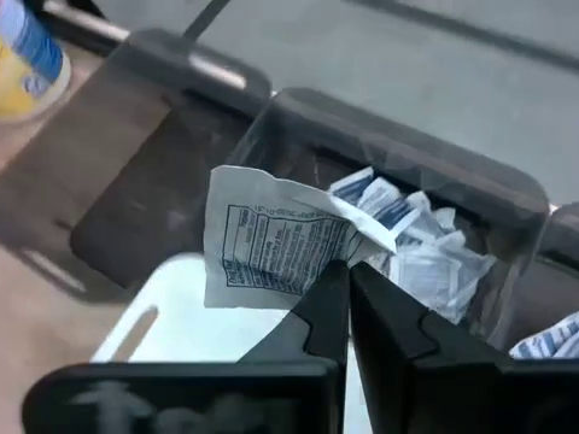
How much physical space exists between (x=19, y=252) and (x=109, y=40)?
9.40 inches

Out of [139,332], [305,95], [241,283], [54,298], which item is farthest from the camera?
[54,298]

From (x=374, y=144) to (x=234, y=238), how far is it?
21.7 centimetres

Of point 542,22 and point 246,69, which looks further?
point 542,22

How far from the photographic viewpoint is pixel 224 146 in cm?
37.8

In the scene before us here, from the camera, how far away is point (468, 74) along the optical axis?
4.051ft

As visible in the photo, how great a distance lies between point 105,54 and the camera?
1.455ft

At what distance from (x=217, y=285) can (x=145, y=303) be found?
0.130 meters

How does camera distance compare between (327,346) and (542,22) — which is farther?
(542,22)

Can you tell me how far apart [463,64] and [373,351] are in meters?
1.399

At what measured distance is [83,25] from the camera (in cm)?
44.9

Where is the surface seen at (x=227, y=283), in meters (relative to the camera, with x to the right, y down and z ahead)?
(-0.021, 0.022, 0.135)

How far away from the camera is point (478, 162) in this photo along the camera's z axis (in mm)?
297

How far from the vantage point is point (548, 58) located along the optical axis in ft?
4.006

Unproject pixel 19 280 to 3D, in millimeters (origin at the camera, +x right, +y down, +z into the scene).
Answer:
(-230, 54, 353)

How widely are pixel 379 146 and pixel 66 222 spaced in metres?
0.278

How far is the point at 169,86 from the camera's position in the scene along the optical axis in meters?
0.387

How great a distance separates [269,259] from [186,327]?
6.90 inches

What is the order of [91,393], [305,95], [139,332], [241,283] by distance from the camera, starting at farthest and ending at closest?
[305,95], [139,332], [241,283], [91,393]

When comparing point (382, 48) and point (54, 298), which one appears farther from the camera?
point (382, 48)

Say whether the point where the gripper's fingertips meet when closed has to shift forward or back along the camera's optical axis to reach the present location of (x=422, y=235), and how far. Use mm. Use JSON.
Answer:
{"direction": "forward", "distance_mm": 174}

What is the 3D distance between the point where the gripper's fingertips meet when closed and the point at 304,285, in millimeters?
26

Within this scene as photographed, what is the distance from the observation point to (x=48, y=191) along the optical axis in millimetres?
330

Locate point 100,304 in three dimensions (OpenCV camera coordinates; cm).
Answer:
(-15.3, 7.1, 33.3)

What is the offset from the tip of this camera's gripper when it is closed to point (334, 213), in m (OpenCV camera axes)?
(-0.005, -0.020, 0.013)

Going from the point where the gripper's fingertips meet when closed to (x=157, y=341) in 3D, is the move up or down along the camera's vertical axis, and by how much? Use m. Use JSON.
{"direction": "down", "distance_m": 0.064}

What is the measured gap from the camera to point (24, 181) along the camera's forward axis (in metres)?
0.309
